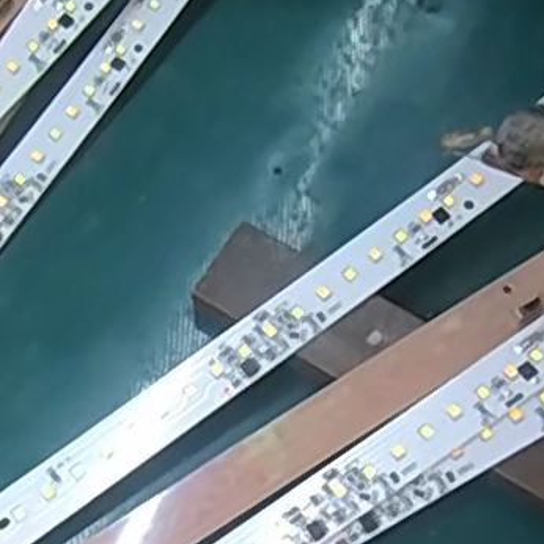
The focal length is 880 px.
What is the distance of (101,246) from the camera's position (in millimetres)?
293

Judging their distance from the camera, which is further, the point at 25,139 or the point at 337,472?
the point at 25,139

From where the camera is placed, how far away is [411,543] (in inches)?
10.02

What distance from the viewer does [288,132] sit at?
31.4 cm

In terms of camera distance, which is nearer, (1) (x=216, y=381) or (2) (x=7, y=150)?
(1) (x=216, y=381)

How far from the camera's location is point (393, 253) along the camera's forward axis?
0.274 m

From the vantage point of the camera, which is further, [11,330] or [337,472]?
[11,330]

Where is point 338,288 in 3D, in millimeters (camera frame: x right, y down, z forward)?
(20, 5, 270)

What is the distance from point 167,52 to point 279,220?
7.7 centimetres

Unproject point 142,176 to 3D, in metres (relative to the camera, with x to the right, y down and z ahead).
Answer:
(-0.044, -0.032, 0.303)

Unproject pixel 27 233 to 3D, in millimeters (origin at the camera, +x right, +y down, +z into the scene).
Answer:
(-81, -13, 293)

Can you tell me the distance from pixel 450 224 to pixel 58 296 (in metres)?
0.126

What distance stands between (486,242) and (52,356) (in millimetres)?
148

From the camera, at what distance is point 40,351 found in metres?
0.278

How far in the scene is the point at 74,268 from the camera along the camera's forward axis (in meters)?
0.289

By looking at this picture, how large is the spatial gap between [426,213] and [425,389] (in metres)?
0.057

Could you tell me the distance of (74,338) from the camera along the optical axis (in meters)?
0.280

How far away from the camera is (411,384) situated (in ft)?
0.843

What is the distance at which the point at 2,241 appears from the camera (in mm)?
292

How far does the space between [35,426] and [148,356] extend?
0.041 metres

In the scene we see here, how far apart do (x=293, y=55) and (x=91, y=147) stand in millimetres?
80
